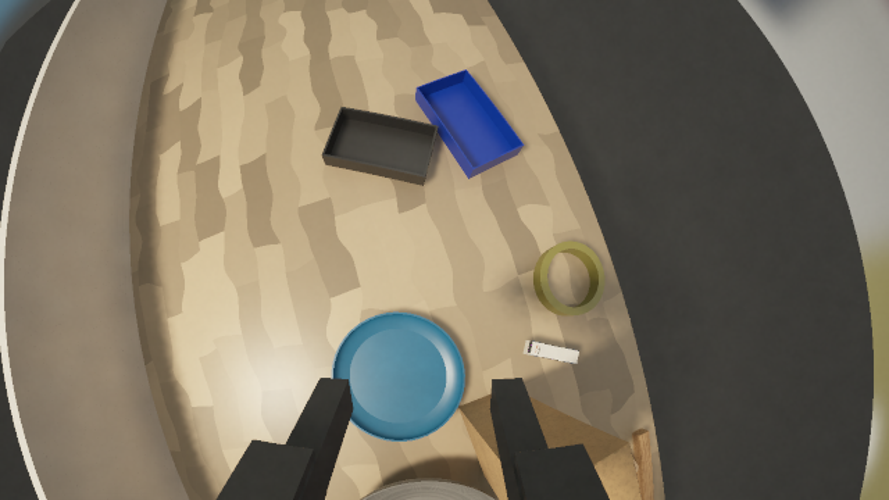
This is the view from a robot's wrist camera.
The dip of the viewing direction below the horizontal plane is 75 degrees.
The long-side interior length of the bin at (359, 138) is 13.0 centimeters.
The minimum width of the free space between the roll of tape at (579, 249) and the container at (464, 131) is 13.5 centimeters.
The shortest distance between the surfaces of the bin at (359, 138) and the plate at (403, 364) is 16.5 centimeters.
